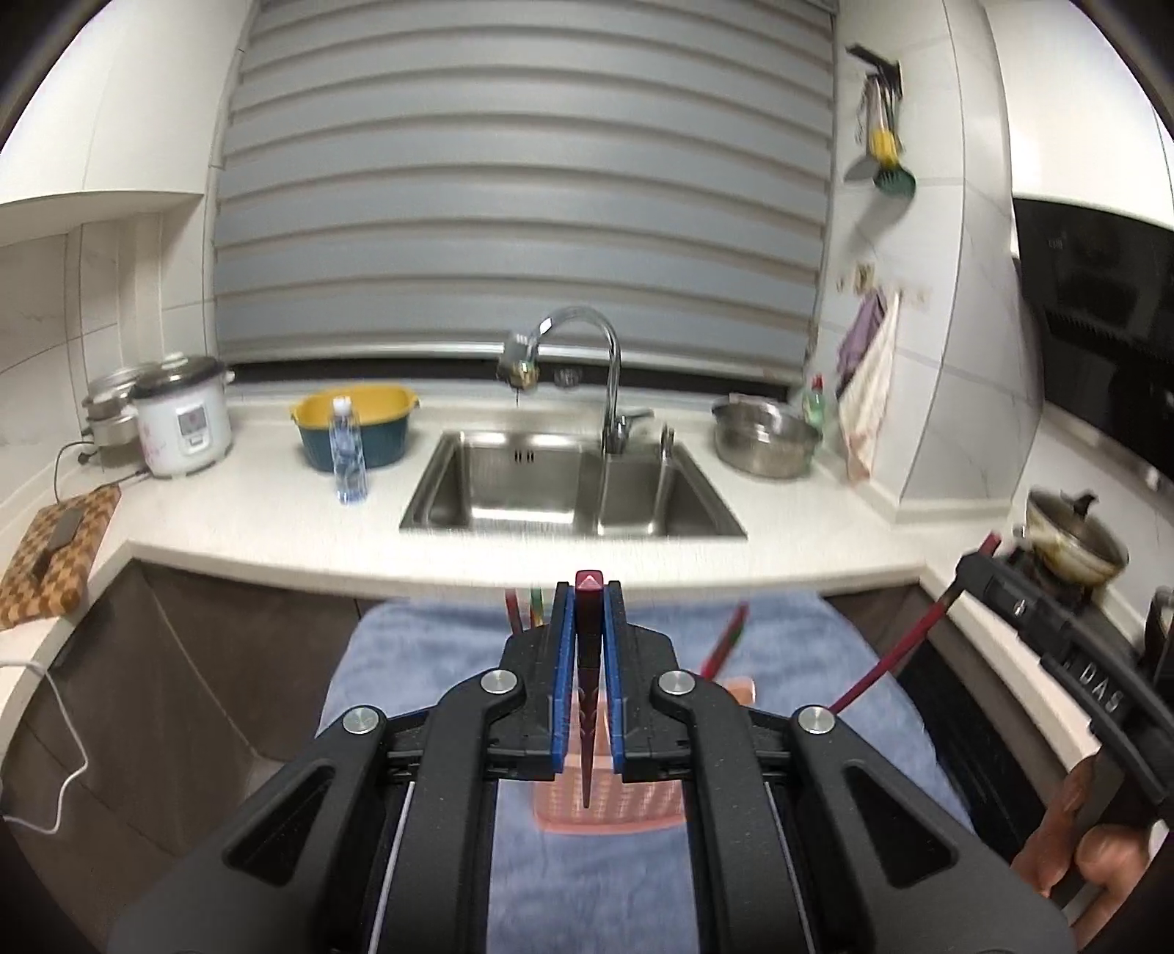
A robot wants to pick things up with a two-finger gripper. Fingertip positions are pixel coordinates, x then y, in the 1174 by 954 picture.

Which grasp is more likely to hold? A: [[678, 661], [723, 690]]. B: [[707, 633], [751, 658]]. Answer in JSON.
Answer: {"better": "B", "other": "misses"}

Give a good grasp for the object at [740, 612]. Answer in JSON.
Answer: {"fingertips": [[711, 636], [744, 658]]}

